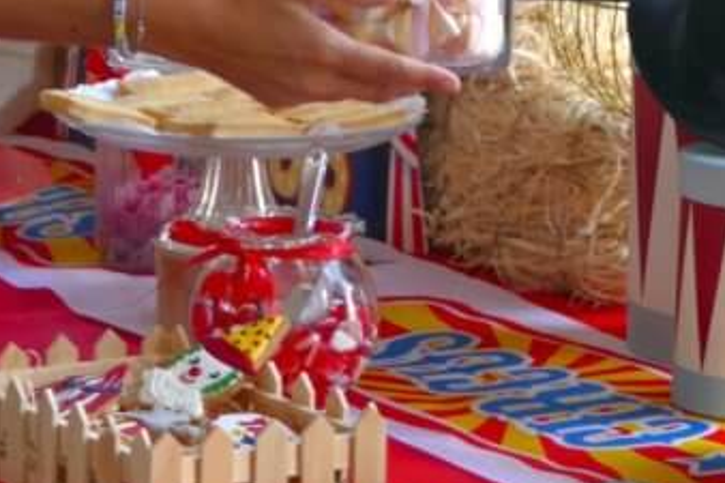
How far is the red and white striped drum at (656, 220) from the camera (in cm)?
396.1
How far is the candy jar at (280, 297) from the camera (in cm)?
383.5
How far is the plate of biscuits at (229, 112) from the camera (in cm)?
399.5
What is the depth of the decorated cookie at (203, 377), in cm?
370.3
